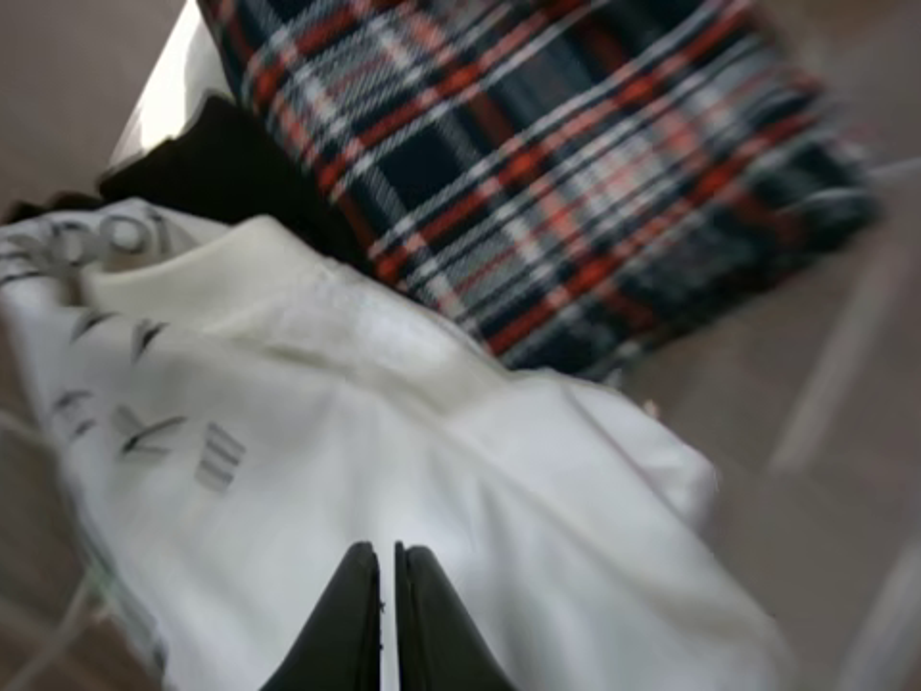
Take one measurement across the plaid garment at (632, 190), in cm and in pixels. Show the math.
Physical span ≈ 14.8 cm
Edges: (317, 190), (866, 190)
Span in pixels = 866 - 317 = 549 px
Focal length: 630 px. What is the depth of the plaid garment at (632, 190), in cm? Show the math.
Distance from the camera = focal length * physical span / span in pixels = 630 * 14.8 / 549 = 17.0 cm
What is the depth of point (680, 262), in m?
0.169
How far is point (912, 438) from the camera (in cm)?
23.6
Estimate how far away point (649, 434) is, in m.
0.184
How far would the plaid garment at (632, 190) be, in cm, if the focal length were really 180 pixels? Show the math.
Distance from the camera = focal length * physical span / span in pixels = 180 * 14.8 / 549 = 4.9 cm
